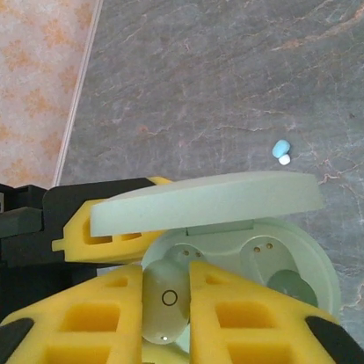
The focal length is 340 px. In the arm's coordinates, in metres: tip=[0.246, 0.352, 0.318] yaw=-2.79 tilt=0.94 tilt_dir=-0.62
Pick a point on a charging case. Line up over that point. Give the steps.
Charging case: at (313, 254)
Spot straight below the gripper: (168, 279)
Error right in the picture ~ 0.033 m
Error up in the picture ~ 0.006 m
Picture right, in the arm's axes = (cos(yaw), sin(yaw)) = (cos(-2.79), sin(-2.79)) = (-0.939, -0.344)
Picture up, in the arm's axes = (-sin(yaw), cos(yaw)) = (0.344, -0.939)
Move = error right * picture right + error up * picture up = 0.033 * (-0.939, -0.344) + 0.006 * (0.344, -0.939) = (-0.029, -0.017) m
Goal = tip + move = (0.246, 0.352) + (-0.029, -0.017) = (0.217, 0.335) m
Distance to move = sqrt((-0.029)**2 + (-0.017)**2) = 0.034 m
Lined up already (within 0.02 m)? 0.034 >= 0.02, so no
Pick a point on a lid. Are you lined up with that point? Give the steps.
Lid: at (207, 203)
Spot straight below the gripper: (168, 279)
Error right in the picture ~ 0.026 m
Error up in the picture ~ 0.017 m
Picture right, in the arm's axes = (cos(yaw), sin(yaw)) = (cos(-2.79), sin(-2.79)) = (-0.939, -0.344)
Picture up, in the arm's axes = (-sin(yaw), cos(yaw)) = (0.344, -0.939)
Move = error right * picture right + error up * picture up = 0.026 * (-0.939, -0.344) + 0.017 * (0.344, -0.939) = (-0.019, -0.025) m
Goal = tip + move = (0.246, 0.352) + (-0.019, -0.025) = (0.227, 0.327) m
Distance to move = sqrt((-0.019)**2 + (-0.025)**2) = 0.031 m
Lined up (within 0.02 m)? 0.031 >= 0.02, so no
